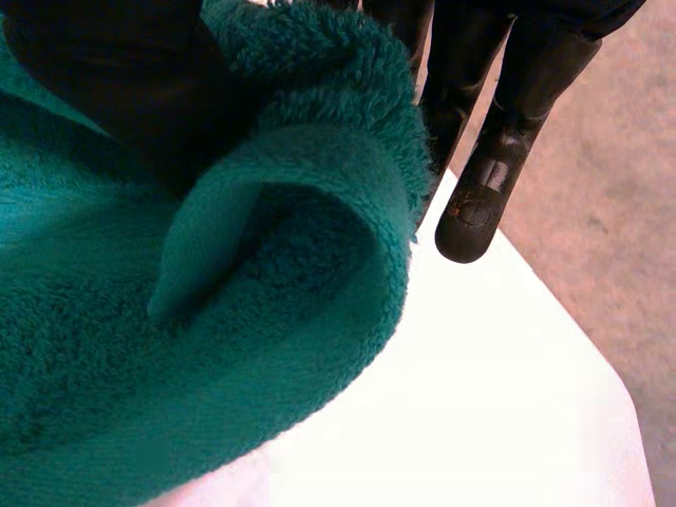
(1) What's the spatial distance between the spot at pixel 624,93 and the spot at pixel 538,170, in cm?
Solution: Roughly 13.3 centimetres in a straight line.
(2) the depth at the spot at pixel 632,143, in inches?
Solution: The depth is 20.7 inches.
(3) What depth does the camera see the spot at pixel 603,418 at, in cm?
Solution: 46.5 centimetres or so.
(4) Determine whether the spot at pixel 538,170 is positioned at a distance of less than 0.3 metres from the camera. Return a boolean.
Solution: False
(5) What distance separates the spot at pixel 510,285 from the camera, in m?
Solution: Maybe 0.519 metres.
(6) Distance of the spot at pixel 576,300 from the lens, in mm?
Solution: That's 613 millimetres.
